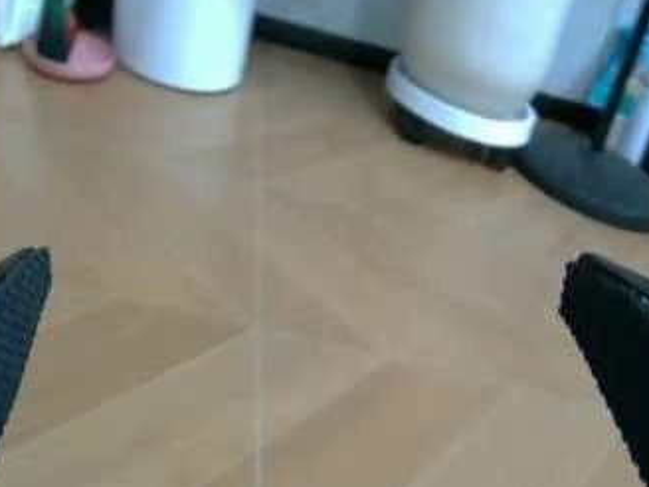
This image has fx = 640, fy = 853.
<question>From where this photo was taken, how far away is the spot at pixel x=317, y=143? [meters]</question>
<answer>Around 1.531 m.</answer>
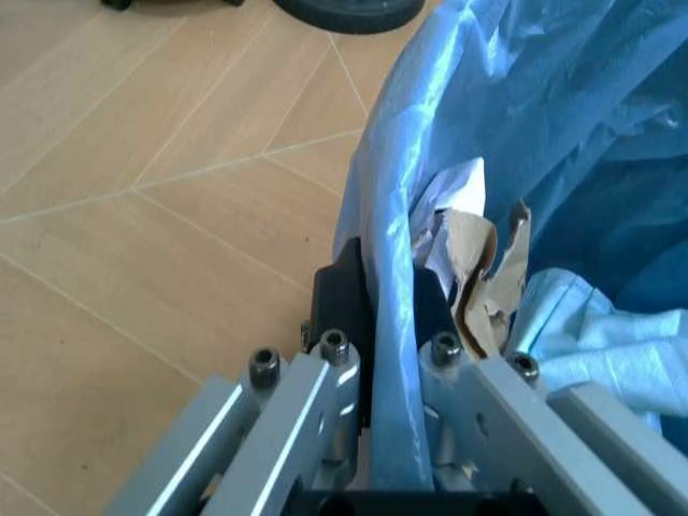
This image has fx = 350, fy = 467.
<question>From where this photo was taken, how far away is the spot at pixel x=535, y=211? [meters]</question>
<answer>Around 0.195 m.</answer>
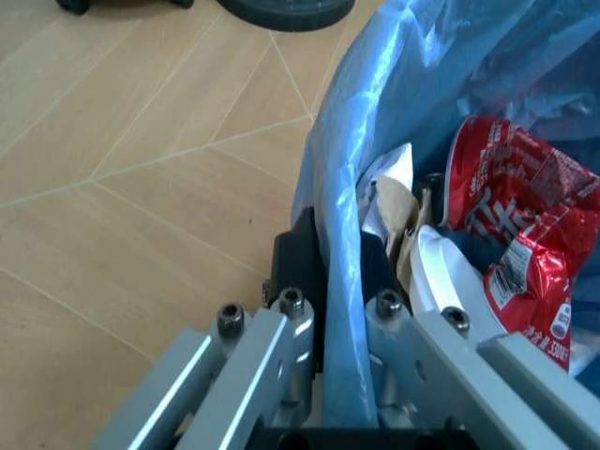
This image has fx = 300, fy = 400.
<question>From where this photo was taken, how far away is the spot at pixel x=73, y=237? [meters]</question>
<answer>Around 0.453 m.</answer>
